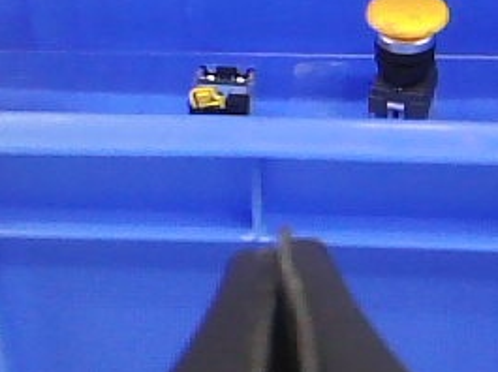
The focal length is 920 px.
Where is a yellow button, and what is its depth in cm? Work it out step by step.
Pixel: (406, 15)
Edge pixels: (367, 15), (448, 15)
Size in pixels = 448 - 367 = 81 px
Real size ≈ 3.8 cm
Depth = focal length · real size / size in pixels = 920 · 3.8 / 81 = 43.2 cm
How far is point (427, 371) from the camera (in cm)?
23.7
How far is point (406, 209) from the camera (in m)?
0.214
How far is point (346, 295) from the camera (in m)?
0.099
